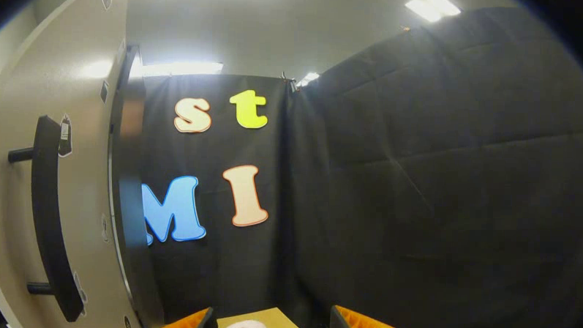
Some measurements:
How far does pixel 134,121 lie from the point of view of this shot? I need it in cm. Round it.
50 centimetres.
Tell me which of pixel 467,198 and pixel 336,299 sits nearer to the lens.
Pixel 467,198.
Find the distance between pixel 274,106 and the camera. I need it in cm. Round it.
120 centimetres.
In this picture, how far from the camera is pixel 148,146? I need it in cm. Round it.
85 centimetres.
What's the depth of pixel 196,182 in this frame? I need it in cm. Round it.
88 centimetres.
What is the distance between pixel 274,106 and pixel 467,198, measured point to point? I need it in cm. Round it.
100 centimetres.
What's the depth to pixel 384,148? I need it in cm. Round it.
77 centimetres.
